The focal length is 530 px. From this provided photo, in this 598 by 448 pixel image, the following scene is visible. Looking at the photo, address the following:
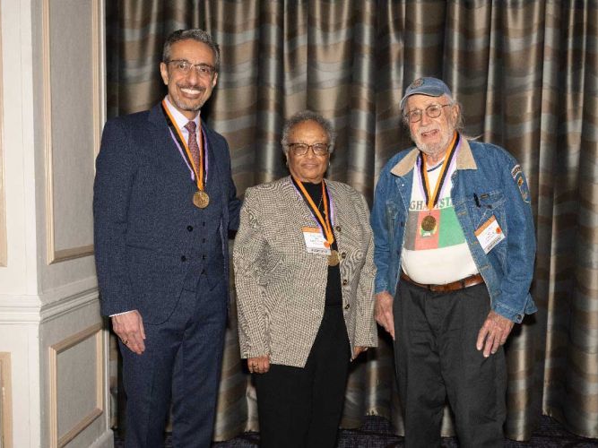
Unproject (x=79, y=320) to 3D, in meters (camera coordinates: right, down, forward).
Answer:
(-1.00, 0.44, 2.41)

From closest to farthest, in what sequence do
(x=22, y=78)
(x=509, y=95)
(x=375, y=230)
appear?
(x=22, y=78) → (x=375, y=230) → (x=509, y=95)

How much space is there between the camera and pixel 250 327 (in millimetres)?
2036

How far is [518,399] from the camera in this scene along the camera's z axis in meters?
3.00

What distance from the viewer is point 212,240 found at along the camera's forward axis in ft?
6.82

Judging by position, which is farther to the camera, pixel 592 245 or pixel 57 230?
pixel 592 245

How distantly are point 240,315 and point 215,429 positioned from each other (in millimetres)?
1252

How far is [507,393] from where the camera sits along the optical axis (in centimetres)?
305

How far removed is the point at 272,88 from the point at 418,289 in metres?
1.50

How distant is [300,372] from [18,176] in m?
1.33

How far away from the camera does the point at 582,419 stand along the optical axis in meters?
3.00

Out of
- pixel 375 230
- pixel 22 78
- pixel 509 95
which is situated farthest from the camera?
pixel 509 95

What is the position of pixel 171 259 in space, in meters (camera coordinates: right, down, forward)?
(-0.48, 0.13, 1.98)

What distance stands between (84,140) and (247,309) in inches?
44.9

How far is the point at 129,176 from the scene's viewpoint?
6.34ft

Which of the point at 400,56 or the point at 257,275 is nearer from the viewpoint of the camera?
the point at 257,275

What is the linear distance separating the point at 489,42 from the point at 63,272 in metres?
2.50

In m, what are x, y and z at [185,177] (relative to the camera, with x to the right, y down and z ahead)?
(-0.44, -0.18, 2.03)

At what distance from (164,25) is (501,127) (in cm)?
200

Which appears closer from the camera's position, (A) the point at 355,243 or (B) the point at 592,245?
(A) the point at 355,243

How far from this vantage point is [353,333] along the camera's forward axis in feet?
7.23

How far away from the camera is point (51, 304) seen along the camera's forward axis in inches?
84.4

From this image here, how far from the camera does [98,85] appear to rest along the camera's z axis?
256 cm
